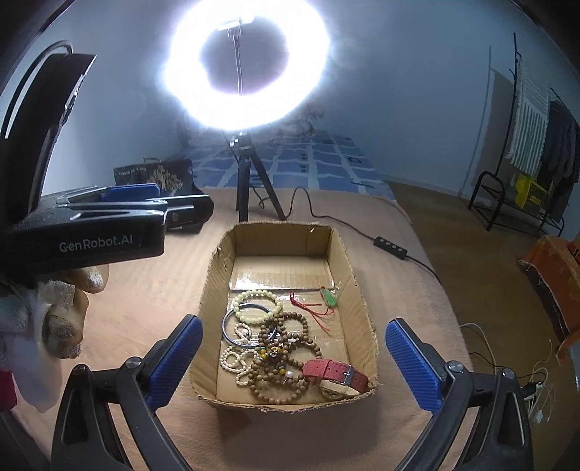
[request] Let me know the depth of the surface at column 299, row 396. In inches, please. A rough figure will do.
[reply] 8 inches from the camera.
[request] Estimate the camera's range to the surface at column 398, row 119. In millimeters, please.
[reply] The depth is 1305 millimeters.
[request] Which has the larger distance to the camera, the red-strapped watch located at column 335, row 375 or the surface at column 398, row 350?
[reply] Probably the red-strapped watch located at column 335, row 375.
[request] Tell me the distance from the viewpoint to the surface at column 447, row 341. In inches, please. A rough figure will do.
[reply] I'd say 10 inches.
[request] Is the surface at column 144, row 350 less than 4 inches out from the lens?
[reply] no
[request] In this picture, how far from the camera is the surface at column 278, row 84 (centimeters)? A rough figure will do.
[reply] 26 centimeters from the camera.
